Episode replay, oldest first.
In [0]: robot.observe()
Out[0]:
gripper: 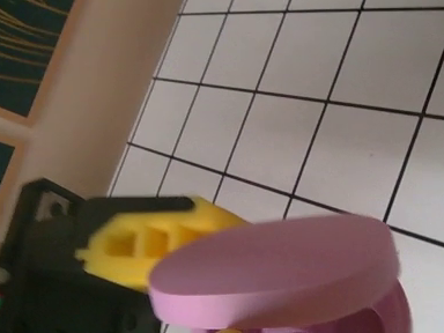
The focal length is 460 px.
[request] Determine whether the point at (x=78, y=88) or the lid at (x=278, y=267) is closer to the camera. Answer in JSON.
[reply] {"value": "lid at (x=278, y=267)"}
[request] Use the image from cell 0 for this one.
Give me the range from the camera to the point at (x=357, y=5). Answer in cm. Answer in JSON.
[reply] {"value_cm": 46.3}
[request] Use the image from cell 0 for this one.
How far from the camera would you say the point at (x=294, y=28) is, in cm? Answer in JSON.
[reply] {"value_cm": 51.4}
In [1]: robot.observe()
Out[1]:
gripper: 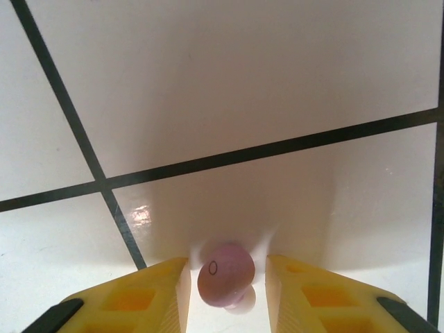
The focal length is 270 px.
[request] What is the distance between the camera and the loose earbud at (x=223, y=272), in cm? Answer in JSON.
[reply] {"value_cm": 8.3}
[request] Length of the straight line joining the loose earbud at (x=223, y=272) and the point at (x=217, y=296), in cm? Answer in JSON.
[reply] {"value_cm": 0.7}
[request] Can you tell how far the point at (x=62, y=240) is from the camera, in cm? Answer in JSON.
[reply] {"value_cm": 9.8}
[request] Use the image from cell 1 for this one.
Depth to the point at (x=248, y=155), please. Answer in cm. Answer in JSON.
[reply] {"value_cm": 8.0}
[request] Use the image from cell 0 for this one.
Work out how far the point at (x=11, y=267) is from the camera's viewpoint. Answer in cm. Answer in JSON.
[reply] {"value_cm": 16.0}
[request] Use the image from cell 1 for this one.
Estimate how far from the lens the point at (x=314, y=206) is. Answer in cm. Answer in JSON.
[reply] {"value_cm": 8.5}
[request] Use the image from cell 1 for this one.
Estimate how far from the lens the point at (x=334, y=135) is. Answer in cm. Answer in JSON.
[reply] {"value_cm": 7.6}
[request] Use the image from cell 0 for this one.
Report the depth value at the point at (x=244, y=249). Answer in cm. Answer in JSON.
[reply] {"value_cm": 10.6}
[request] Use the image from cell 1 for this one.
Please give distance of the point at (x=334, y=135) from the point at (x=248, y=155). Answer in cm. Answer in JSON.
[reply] {"value_cm": 2.4}
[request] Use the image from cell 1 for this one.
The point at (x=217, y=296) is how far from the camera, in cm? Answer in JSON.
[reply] {"value_cm": 8.2}
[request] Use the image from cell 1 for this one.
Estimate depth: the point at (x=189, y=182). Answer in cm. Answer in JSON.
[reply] {"value_cm": 8.5}
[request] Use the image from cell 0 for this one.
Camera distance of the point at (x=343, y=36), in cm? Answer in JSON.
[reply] {"value_cm": 46.3}
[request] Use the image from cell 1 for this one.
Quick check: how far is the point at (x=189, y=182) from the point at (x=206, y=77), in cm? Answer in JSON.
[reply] {"value_cm": 3.2}
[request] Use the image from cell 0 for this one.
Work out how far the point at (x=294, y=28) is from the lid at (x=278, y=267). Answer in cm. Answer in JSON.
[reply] {"value_cm": 45.9}
